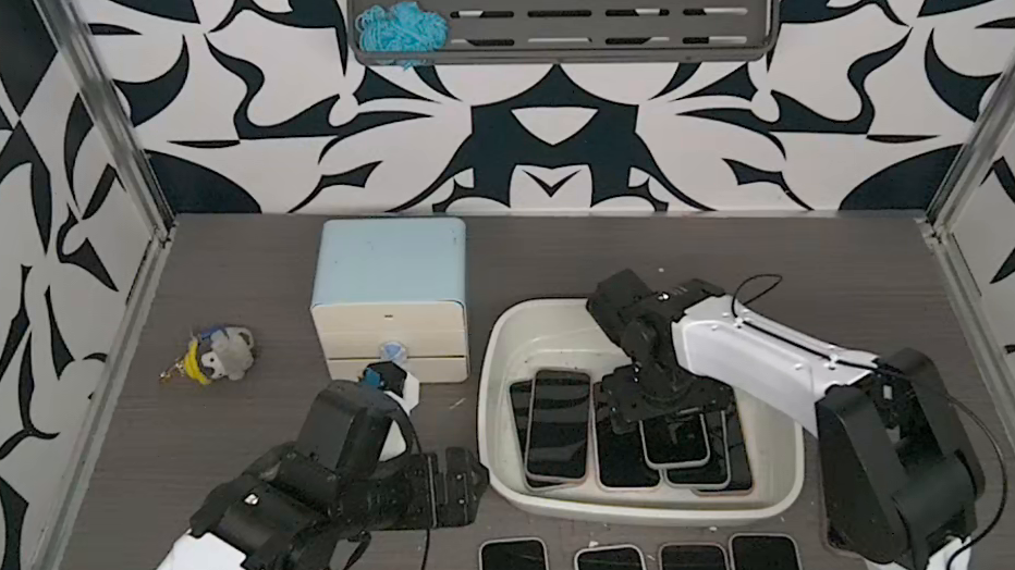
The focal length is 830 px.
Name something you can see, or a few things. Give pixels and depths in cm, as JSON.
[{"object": "small plush toy keychain", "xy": [222, 355], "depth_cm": 100.9}]
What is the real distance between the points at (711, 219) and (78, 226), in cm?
88.0
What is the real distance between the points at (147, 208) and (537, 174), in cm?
57.6
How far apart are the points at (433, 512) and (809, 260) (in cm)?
80.2
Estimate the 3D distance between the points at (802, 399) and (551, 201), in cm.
69.8
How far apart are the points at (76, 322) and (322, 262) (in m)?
0.33
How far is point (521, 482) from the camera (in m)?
0.95
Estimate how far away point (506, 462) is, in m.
0.97
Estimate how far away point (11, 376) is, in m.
0.93
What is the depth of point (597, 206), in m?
1.26
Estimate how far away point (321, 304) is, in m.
0.92
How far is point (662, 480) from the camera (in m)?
0.94
